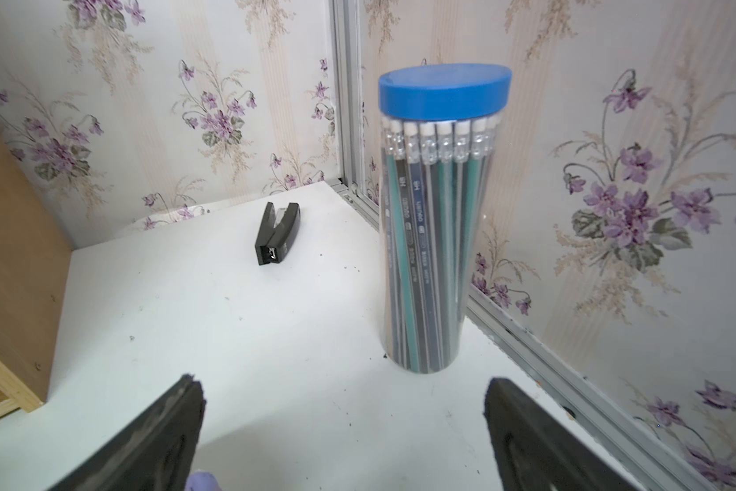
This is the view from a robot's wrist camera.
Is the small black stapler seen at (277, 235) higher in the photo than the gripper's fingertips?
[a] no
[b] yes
b
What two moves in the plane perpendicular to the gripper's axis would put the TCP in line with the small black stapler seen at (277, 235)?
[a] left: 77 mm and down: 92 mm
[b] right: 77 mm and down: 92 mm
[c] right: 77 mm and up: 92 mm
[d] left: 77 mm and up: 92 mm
a
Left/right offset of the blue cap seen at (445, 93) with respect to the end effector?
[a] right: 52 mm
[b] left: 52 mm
a
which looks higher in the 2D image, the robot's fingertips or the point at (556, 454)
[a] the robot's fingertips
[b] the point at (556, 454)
a
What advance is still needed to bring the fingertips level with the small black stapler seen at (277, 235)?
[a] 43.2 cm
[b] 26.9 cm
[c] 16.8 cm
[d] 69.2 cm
b
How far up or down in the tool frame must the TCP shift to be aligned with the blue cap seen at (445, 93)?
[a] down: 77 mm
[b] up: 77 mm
b
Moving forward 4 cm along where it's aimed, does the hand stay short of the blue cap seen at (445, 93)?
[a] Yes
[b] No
a
